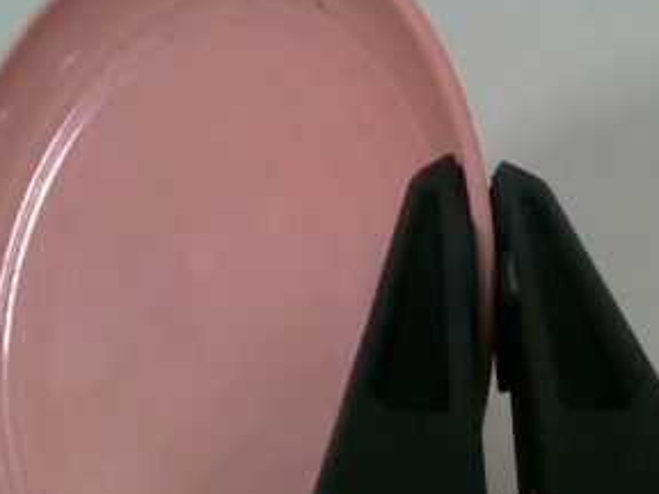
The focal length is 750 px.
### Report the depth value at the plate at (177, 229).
Approximately 17.5 centimeters.

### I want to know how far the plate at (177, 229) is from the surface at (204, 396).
Approximately 3.8 centimeters.

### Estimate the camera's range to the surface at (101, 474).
Approximately 17.6 centimeters.

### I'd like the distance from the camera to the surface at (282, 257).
Approximately 15.6 centimeters.

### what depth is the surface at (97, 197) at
Approximately 19.0 centimeters.

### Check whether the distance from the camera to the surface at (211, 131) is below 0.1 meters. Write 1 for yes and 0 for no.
0

